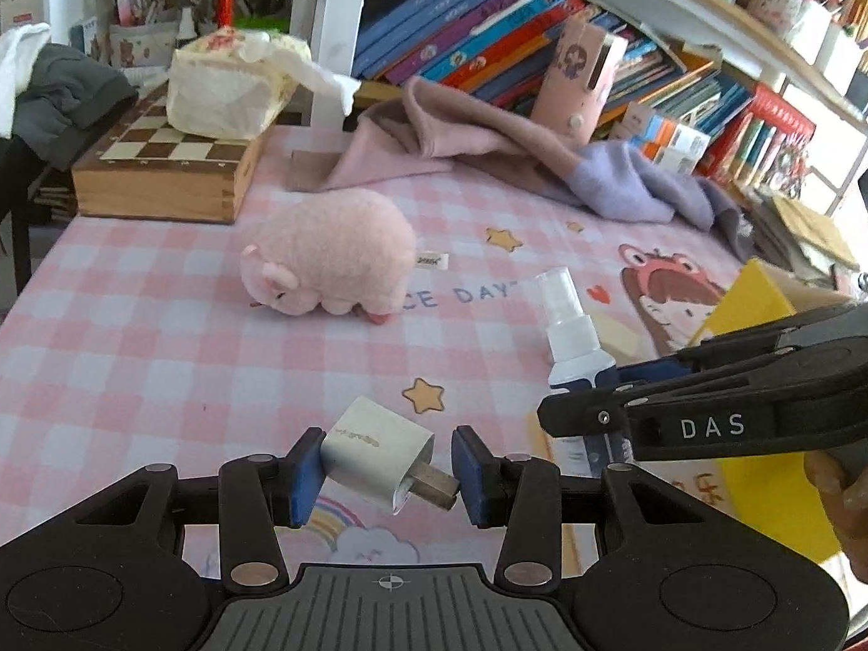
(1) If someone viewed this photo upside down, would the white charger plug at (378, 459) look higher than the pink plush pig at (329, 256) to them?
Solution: Yes
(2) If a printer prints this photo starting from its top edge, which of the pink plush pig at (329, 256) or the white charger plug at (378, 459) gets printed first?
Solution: The pink plush pig
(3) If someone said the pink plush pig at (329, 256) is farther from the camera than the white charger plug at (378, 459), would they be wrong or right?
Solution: Right
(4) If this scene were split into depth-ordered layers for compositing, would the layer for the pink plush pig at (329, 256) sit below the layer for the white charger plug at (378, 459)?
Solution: Yes
